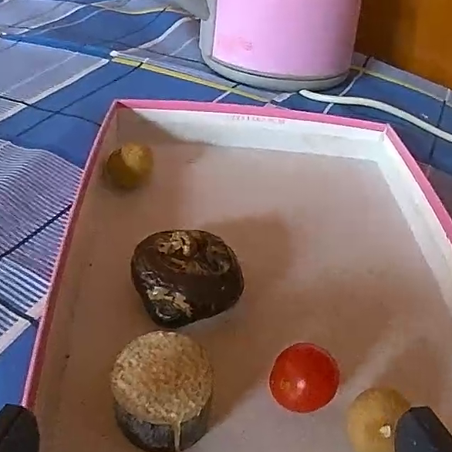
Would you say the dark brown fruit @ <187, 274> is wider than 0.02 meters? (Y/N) Y
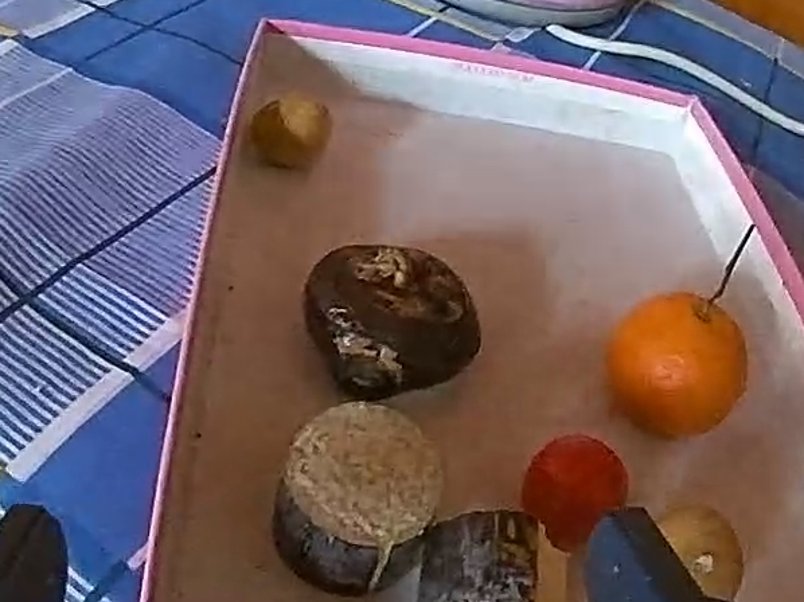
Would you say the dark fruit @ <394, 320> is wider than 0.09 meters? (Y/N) N
